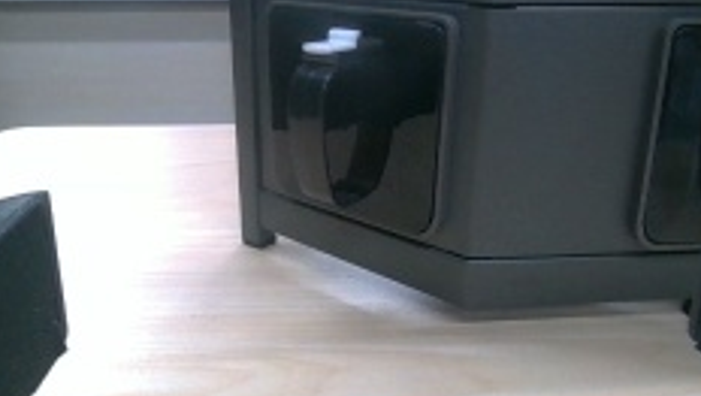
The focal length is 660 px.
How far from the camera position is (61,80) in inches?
59.48

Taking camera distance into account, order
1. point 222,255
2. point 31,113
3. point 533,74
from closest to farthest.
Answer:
point 533,74 < point 222,255 < point 31,113

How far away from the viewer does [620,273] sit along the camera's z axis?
0.668 ft

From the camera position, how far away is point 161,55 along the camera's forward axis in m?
1.532

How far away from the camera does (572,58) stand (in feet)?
0.586

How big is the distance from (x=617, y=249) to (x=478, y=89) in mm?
68

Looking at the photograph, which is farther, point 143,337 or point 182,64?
point 182,64

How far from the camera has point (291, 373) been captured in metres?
0.180

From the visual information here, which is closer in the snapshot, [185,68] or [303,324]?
[303,324]

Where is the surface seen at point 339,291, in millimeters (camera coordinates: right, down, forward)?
(-4, 32, 229)

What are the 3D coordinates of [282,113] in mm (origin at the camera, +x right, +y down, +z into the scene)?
(-23, -29, 223)

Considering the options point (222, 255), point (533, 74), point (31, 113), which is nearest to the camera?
point (533, 74)

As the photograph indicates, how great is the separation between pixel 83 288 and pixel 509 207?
0.145 meters

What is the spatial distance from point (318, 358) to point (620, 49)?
119 mm

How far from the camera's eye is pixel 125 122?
1.567 m

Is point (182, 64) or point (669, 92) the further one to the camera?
point (182, 64)

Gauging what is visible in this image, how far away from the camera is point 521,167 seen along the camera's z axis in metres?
0.187

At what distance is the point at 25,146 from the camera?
40.3 cm

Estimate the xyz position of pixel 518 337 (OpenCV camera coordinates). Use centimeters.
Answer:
(5.0, 4.2, 20.4)

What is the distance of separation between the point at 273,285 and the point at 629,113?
0.127 m

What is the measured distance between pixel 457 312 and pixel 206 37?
143.5 cm

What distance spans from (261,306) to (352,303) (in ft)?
0.099

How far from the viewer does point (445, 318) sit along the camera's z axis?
0.213 meters
